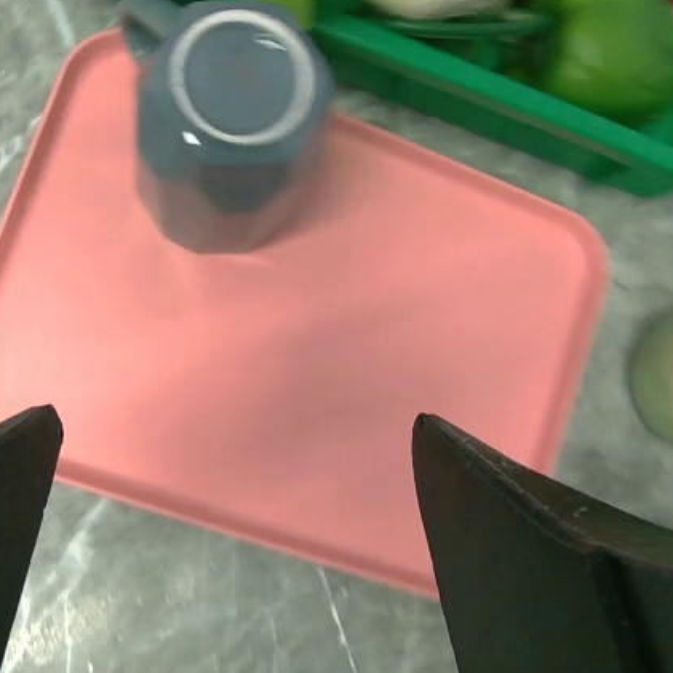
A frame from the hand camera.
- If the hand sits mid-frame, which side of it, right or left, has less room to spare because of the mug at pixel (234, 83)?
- left
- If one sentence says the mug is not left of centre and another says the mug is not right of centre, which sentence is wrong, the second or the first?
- the first
